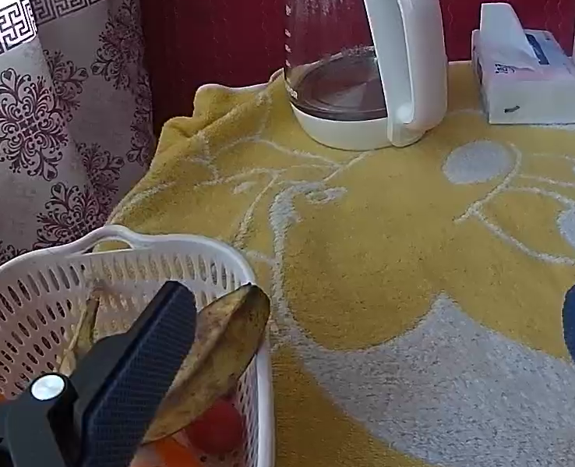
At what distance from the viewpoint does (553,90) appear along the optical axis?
35.7cm

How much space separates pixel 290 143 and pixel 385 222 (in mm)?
155

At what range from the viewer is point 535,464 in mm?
177

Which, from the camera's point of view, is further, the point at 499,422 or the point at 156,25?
the point at 156,25

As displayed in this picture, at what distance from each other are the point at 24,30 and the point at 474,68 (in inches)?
20.62

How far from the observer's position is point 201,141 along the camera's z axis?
16.26 inches

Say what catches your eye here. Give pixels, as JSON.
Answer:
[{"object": "glass kettle", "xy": [356, 33]}]

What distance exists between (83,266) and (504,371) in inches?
8.91

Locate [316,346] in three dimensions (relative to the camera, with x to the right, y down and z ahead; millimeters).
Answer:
(14, 62, 256)

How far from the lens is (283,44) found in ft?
2.693

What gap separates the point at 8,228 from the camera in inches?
22.05

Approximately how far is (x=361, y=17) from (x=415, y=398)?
0.913ft

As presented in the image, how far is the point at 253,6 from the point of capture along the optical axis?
0.796 metres

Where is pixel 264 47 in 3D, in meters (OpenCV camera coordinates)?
(-0.049, -0.335, 0.832)

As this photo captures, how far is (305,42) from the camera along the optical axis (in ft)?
1.234

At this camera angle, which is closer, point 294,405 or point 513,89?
point 294,405

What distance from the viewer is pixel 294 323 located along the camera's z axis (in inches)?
10.59

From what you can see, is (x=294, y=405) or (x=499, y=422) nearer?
(x=499, y=422)
